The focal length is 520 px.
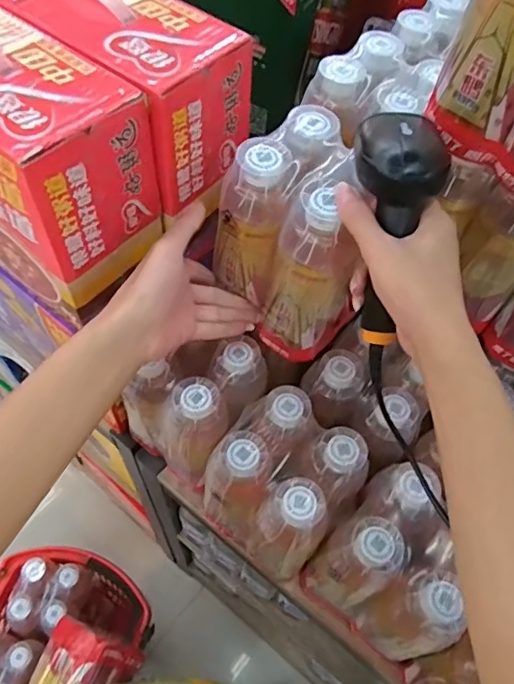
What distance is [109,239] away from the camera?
43.0cm

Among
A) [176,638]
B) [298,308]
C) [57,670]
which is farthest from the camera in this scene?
[176,638]

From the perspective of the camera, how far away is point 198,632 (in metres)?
1.36

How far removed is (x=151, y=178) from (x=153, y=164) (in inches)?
0.52

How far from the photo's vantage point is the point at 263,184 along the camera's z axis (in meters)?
0.40

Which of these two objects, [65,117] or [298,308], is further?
[298,308]

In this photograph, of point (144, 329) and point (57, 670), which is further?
point (57, 670)

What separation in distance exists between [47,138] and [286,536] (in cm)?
36.2

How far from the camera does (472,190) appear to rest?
454 millimetres

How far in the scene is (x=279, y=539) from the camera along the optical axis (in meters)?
0.46

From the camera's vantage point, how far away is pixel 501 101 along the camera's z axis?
1.192 feet

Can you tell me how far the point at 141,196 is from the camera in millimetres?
432

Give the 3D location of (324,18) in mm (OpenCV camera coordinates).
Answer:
(117, -561, 901)

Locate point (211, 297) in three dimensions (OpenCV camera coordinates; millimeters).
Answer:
(-41, -40, 467)

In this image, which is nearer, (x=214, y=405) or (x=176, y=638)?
(x=214, y=405)

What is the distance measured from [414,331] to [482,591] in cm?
15.3

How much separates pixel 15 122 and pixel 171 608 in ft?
4.45

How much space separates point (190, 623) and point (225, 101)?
1.32m

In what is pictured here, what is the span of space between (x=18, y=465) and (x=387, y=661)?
1.425 ft

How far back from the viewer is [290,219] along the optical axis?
1.320 feet

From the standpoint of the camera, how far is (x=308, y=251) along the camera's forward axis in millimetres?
420

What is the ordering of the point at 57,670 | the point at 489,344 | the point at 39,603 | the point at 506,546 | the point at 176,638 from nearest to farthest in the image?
the point at 506,546 → the point at 489,344 → the point at 57,670 → the point at 39,603 → the point at 176,638

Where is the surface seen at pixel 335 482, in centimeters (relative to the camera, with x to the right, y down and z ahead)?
(7.0, 12.6, 46.5)
